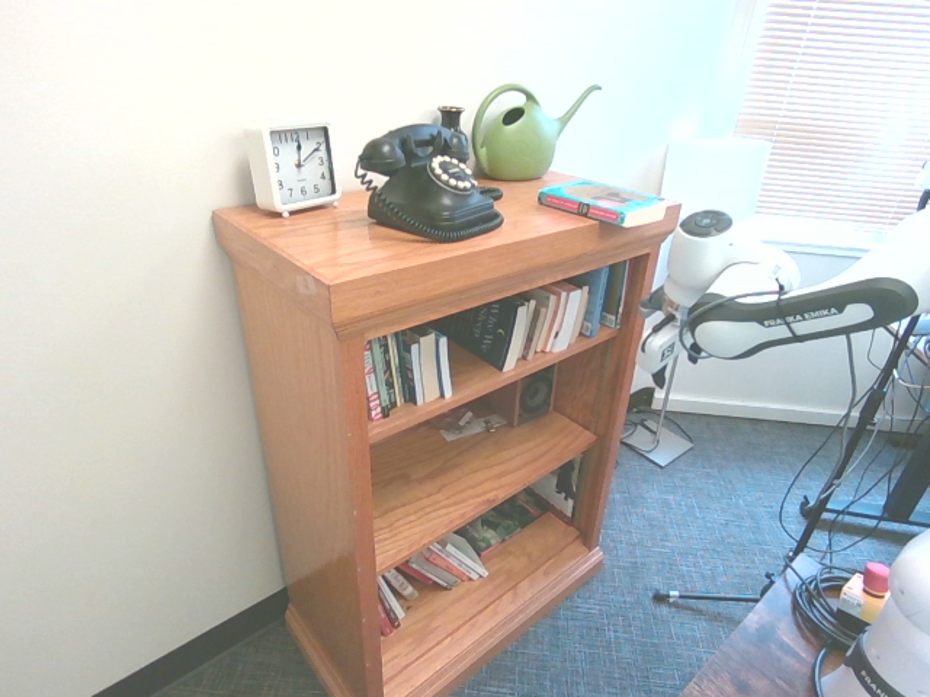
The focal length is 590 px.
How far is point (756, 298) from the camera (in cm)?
74.7
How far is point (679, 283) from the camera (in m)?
0.854
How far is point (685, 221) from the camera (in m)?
0.815
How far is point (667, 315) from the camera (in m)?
0.914
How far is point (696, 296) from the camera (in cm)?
86.4
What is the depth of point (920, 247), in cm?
59.9
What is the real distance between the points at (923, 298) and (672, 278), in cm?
30.8
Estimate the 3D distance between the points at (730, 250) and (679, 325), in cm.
16.5
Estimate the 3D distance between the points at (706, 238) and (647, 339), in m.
0.185
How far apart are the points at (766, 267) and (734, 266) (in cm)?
3.9
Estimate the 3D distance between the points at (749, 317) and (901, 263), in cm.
16.1
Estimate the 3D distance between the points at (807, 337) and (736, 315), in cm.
8.2
